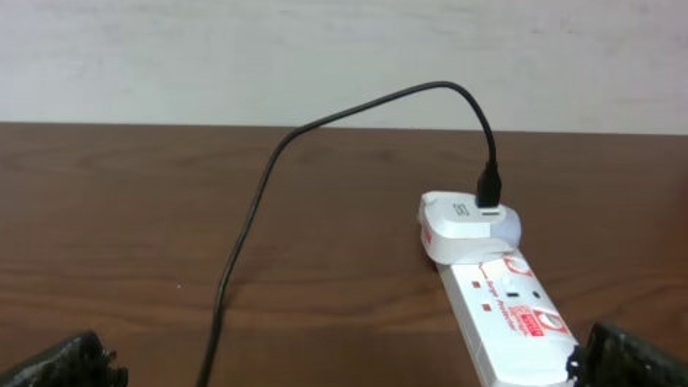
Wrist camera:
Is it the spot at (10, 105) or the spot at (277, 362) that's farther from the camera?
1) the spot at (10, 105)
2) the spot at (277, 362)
1
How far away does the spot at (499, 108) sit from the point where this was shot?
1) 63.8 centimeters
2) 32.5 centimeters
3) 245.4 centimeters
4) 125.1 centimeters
1
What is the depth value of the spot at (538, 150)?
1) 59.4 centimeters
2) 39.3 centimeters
1
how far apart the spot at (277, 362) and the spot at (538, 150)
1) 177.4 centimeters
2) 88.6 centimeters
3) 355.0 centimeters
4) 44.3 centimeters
4
